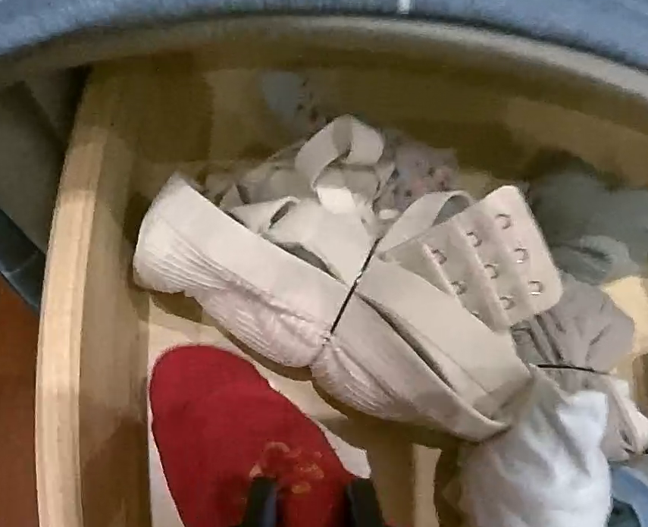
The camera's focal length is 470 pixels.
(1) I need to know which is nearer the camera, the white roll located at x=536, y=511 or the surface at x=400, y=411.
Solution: The white roll located at x=536, y=511.
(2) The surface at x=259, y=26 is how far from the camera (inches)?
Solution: Around 3.6 in.
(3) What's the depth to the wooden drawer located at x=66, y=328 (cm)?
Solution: Around 12.3 cm.
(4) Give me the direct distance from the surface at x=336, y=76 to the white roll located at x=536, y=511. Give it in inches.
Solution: Around 9.2 in.
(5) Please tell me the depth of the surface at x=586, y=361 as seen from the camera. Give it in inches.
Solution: Around 6.8 in.
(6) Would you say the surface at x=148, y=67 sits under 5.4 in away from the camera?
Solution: No.
